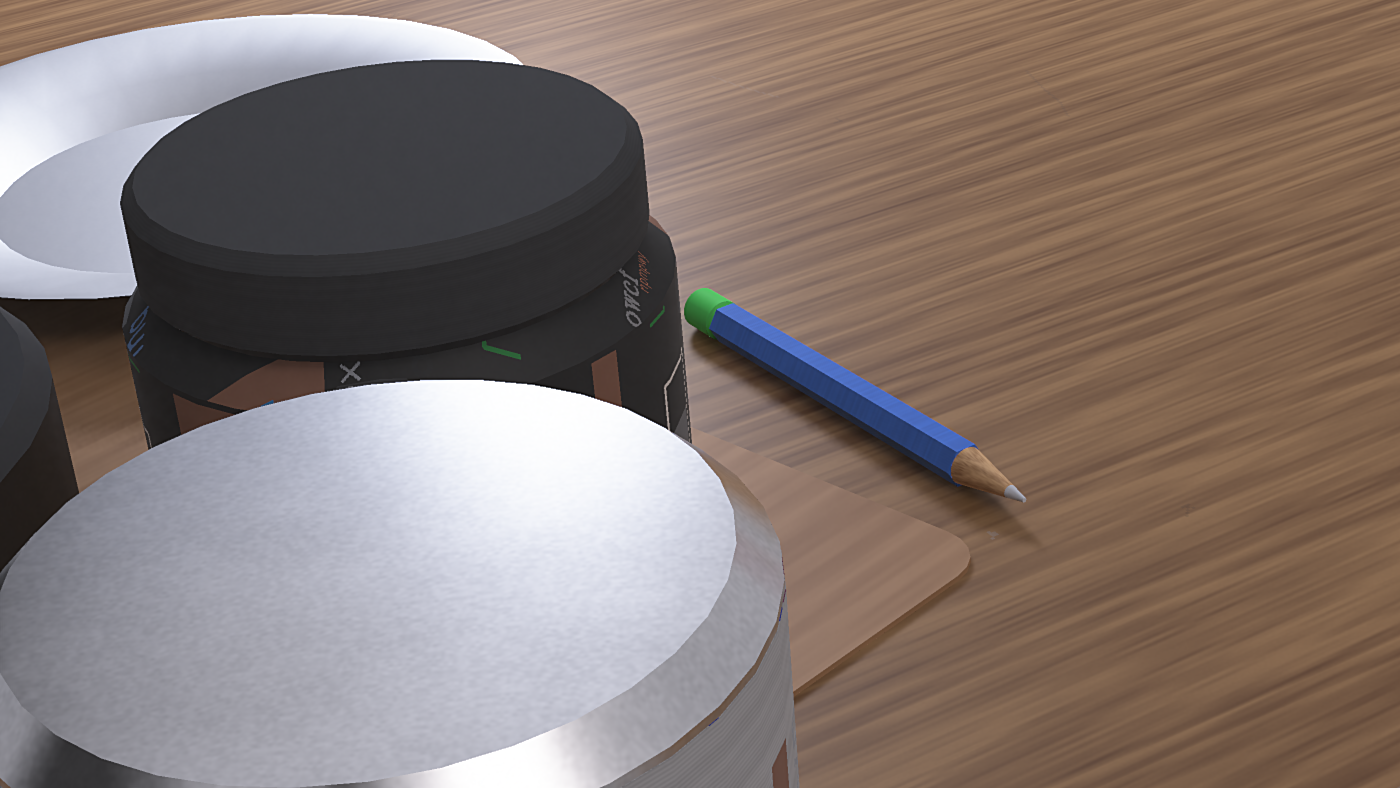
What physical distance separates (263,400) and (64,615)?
0.10m

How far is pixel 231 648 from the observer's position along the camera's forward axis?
20.1 centimetres

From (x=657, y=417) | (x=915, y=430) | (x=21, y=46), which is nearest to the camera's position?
(x=657, y=417)

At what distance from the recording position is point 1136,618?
38.7 centimetres

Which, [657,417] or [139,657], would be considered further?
[657,417]

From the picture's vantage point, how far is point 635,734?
0.625 feet

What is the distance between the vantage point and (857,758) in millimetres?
360

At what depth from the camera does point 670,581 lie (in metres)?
0.20

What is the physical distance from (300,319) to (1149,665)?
154 mm

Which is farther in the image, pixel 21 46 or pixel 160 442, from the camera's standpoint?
pixel 21 46

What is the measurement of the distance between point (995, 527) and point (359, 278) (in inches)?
6.23

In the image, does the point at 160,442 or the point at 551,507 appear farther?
the point at 160,442

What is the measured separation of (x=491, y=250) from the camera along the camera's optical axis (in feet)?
0.97

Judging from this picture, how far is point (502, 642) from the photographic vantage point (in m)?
0.20

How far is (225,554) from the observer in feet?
0.70

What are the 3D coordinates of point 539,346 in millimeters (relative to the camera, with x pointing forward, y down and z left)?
(305, -6, 21)

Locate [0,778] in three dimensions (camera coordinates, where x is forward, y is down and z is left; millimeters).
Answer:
(194, 31, 57)

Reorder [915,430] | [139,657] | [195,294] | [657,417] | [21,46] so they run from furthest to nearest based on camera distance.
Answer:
[21,46]
[915,430]
[657,417]
[195,294]
[139,657]

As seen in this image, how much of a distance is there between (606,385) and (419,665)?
0.12m

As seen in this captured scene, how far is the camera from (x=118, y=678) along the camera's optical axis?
199 mm

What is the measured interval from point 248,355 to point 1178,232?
0.27 meters

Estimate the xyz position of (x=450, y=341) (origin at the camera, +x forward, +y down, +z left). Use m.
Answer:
(0.298, -0.007, 0.031)
